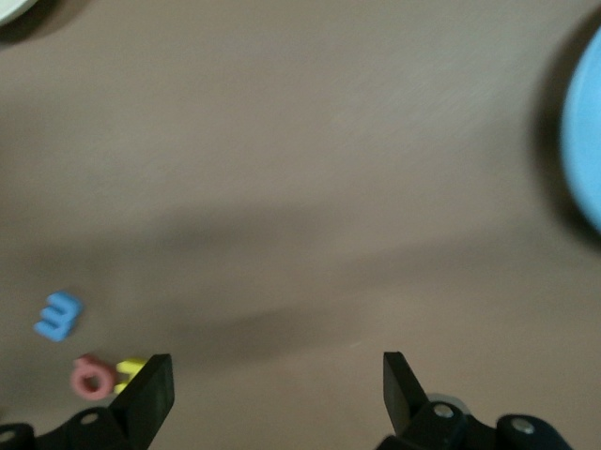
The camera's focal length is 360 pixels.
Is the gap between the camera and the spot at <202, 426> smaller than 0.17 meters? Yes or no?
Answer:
No.
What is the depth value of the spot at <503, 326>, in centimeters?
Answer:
27.6 centimeters.
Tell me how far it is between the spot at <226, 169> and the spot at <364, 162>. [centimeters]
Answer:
10.1 centimeters.
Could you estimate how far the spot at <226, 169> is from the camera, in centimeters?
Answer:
26.7 centimeters.
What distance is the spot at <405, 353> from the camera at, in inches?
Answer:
11.2 inches.
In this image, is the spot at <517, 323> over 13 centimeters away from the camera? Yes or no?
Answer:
Yes.
